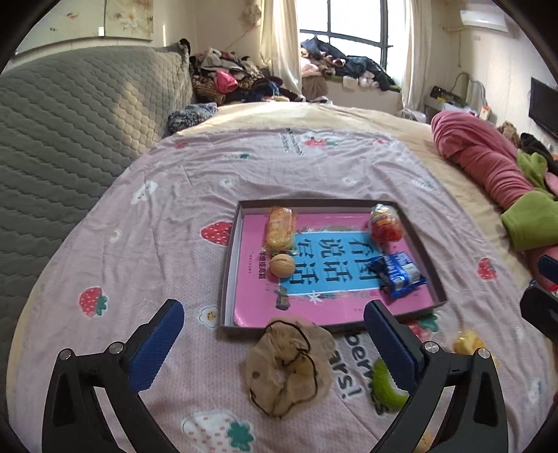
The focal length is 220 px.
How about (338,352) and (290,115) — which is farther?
(290,115)

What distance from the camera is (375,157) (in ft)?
1.87

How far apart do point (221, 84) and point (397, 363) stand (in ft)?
5.60

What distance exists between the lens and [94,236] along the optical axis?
33.7 cm

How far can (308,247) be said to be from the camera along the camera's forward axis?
0.34m

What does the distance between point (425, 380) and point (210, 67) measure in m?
1.98

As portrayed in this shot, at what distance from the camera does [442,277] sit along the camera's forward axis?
0.28 metres

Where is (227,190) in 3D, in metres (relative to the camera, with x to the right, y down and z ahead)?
(-0.102, -0.101, 0.440)

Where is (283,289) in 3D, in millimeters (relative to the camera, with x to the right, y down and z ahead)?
(10, 68, 283)

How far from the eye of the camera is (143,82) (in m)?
0.68

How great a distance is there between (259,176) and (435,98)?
3075 mm

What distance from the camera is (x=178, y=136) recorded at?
0.73 m

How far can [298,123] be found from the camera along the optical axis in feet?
2.87

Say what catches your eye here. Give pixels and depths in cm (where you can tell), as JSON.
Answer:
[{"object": "beige scrunchie", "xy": [289, 369], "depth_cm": 18.7}, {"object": "grey quilted headboard", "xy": [70, 115]}, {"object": "shallow dark tray", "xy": [230, 251], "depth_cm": 30.2}, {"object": "walnut", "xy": [283, 265], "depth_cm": 28.3}, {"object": "blue snack packet", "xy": [398, 270], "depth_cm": 26.6}, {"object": "red snack bag", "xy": [385, 223], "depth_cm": 30.7}]

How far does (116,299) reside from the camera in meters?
0.25

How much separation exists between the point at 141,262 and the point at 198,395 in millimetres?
233

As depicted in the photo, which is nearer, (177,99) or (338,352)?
(338,352)

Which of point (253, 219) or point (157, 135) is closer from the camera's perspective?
point (253, 219)
